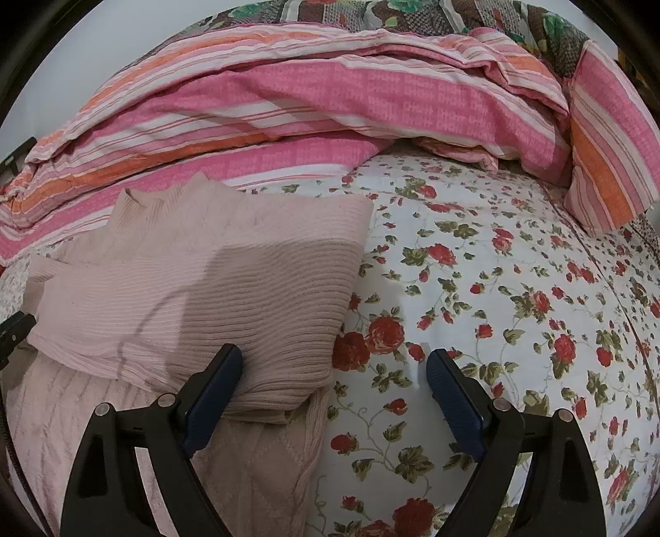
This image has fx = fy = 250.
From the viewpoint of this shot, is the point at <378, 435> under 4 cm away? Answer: nope
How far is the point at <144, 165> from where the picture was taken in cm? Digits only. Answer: 27.1
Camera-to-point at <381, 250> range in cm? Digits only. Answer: 16.9
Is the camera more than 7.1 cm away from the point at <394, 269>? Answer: yep
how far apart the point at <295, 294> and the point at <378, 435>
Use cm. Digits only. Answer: 7.3
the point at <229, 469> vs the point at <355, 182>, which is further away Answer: point at <355, 182>
